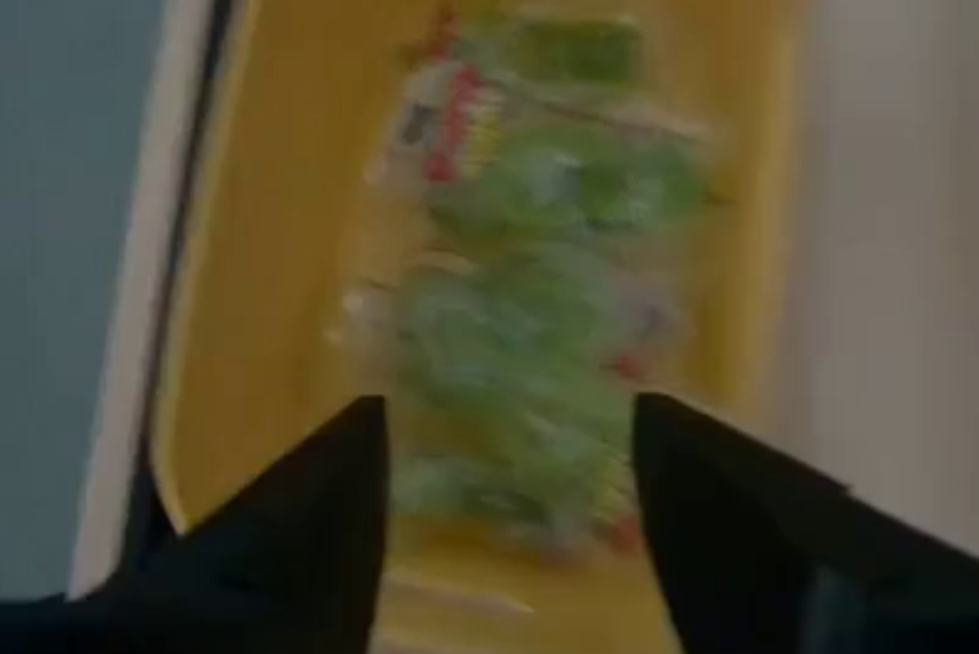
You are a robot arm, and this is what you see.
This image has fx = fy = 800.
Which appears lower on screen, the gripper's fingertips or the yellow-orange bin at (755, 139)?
The gripper's fingertips.
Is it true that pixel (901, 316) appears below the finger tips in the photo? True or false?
False.
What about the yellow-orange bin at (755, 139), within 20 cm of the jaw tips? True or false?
True.
